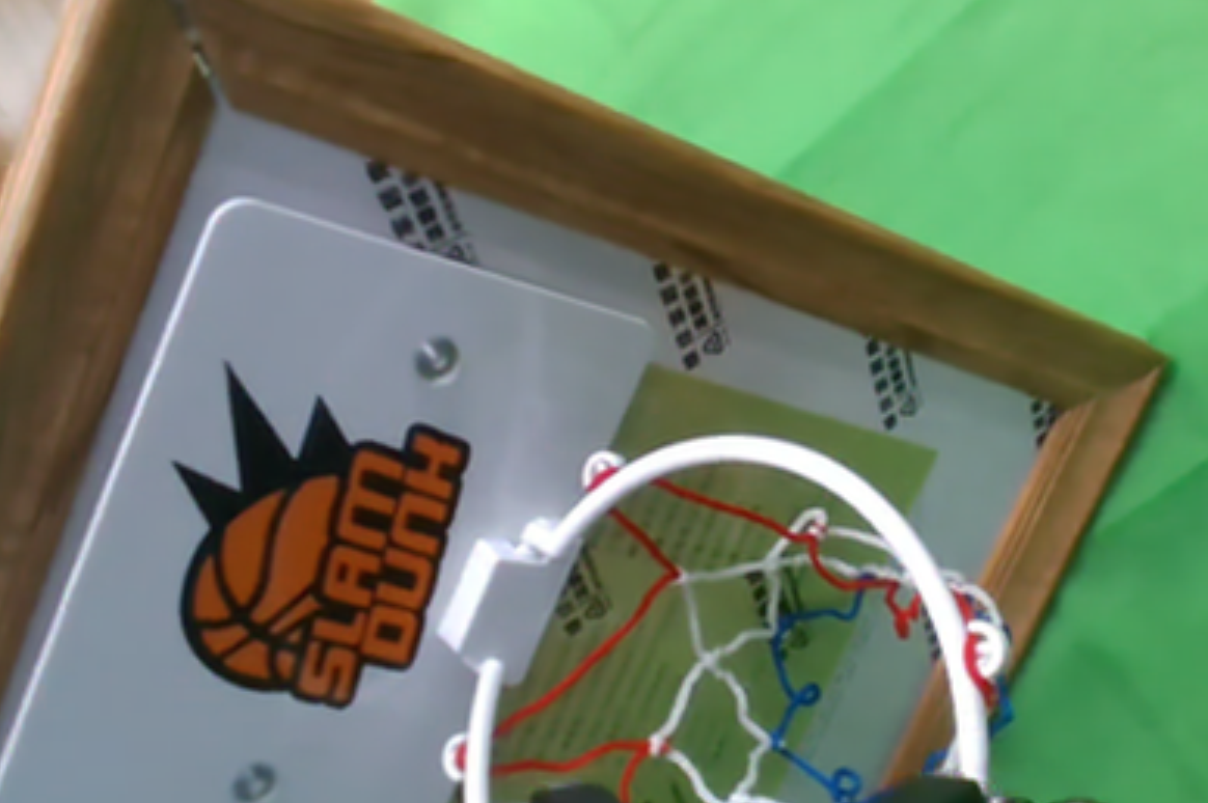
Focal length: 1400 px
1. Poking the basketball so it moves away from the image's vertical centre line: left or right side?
right
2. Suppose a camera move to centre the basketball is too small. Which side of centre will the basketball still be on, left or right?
left
